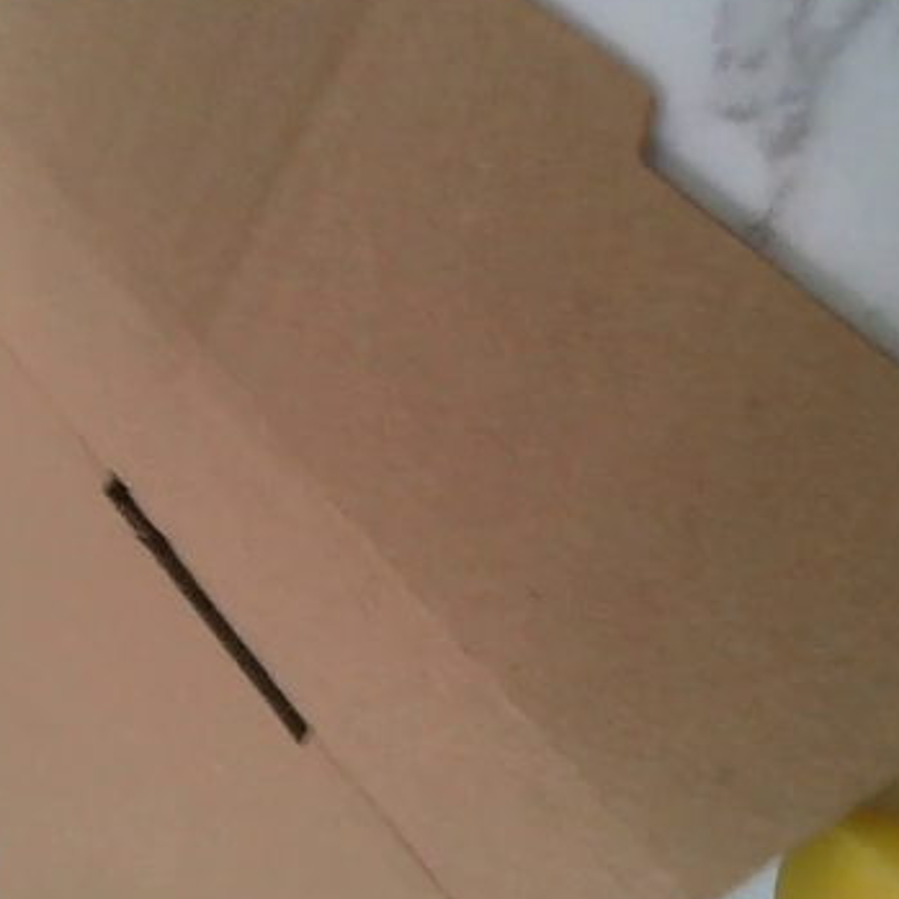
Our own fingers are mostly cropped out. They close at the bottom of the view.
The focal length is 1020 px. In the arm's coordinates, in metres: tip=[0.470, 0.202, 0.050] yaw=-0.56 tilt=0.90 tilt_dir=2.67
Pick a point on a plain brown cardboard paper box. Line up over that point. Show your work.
Plain brown cardboard paper box: pixel (611, 565)
Spot straight below the gripper: (565, 714)
Gap right in the picture: about 0.003 m
Gap up in the picture: about 0.020 m
Picture right, in the arm's axes = (cos(yaw), sin(yaw)) = (cos(-0.56), sin(-0.56)) = (0.847, -0.531)
Picture up, in the arm's axes = (-sin(yaw), cos(yaw)) = (0.531, 0.847)
Move = gap right * picture right + gap up * picture up = 0.003 * (0.847, -0.531) + 0.020 * (0.531, 0.847) = (0.013, 0.015) m
New position = tip + move = (0.470, 0.202) + (0.013, 0.015) = (0.483, 0.217) m
Distance to move = sqrt(0.013^2 + 0.015^2) = 0.01985 m
Lined up before the move (within 0.02 m)? 0.01985 < 0.02, so yes
